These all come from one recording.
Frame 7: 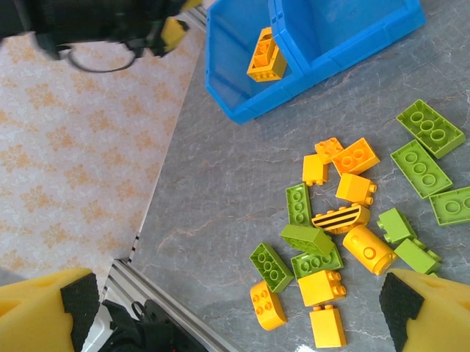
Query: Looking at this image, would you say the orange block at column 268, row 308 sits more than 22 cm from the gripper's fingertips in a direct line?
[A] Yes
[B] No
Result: [A] Yes
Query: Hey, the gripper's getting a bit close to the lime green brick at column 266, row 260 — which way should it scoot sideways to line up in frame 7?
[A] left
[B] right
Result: [B] right
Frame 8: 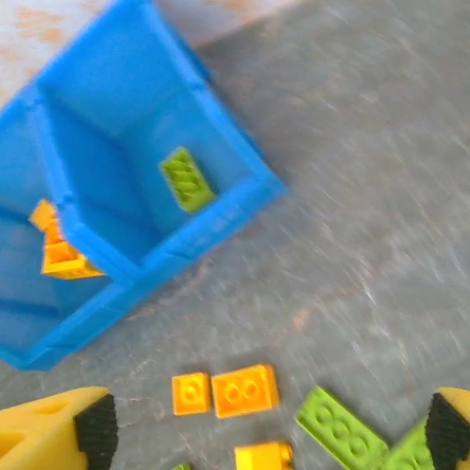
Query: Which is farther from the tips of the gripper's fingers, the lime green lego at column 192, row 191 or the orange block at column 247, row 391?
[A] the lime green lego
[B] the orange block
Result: [A] the lime green lego
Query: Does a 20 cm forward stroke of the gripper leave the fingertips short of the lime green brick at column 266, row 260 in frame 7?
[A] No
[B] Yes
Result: [B] Yes
